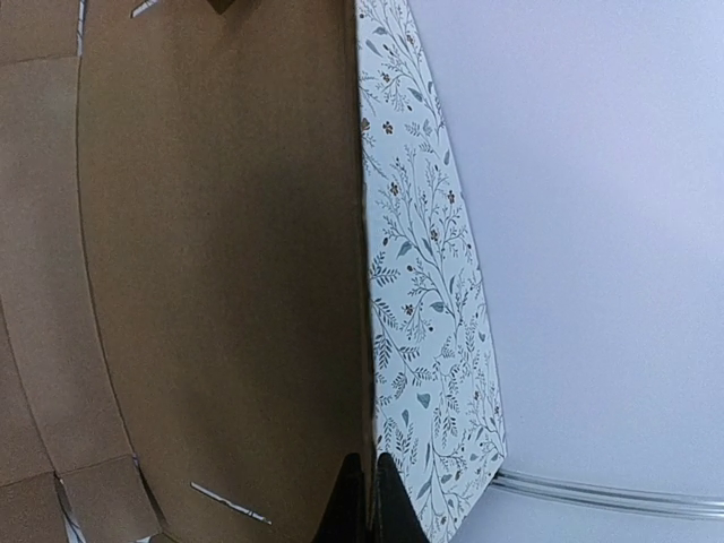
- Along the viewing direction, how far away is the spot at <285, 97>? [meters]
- approximately 0.116 meters
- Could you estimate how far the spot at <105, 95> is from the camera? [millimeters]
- approximately 164 millimeters
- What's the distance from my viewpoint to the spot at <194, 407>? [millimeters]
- approximately 167 millimeters
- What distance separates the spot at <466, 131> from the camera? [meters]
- approximately 0.515 meters
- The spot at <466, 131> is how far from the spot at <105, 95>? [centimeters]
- approximately 46.6 centimeters
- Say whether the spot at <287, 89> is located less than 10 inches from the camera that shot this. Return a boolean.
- true
